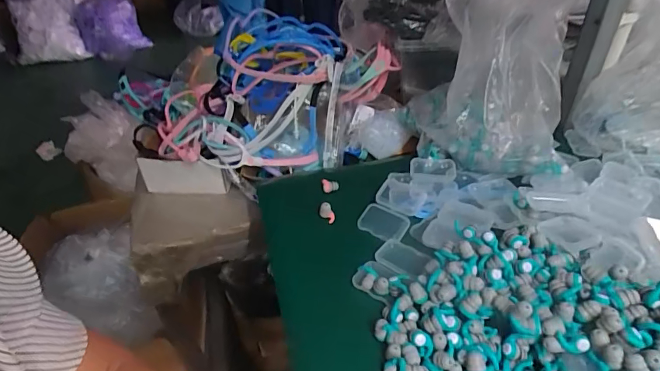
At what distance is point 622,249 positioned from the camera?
39.1cm

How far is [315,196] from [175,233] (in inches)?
9.49

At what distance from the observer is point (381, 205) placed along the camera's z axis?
1.645 ft

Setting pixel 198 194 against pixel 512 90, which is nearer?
pixel 512 90

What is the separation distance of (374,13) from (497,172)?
34.0 cm

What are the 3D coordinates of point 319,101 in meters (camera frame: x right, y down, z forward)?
(-0.015, -0.128, 0.646)

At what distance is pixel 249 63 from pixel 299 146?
0.155 metres

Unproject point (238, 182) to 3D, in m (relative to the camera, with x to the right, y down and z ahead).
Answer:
(-0.144, -0.005, 0.671)

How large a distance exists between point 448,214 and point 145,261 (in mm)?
434

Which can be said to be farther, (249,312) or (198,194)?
(249,312)

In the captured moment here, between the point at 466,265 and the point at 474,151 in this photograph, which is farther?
the point at 474,151

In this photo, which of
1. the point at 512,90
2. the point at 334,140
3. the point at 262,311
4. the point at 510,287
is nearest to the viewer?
the point at 510,287

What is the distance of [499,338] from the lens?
35.4 centimetres

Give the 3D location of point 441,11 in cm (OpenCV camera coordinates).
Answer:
(15.6, -24.3, 59.5)

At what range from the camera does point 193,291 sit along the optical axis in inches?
42.12

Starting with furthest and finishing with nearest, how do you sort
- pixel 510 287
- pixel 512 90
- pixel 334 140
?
pixel 334 140 → pixel 512 90 → pixel 510 287

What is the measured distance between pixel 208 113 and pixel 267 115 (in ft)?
0.325

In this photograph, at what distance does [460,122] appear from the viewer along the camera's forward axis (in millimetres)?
500

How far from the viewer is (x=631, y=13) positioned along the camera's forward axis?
52.8cm

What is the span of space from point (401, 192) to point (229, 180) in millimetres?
289

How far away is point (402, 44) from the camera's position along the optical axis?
0.658 m

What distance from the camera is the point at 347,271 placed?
1.421ft

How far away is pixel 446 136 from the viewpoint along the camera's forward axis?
0.535 metres
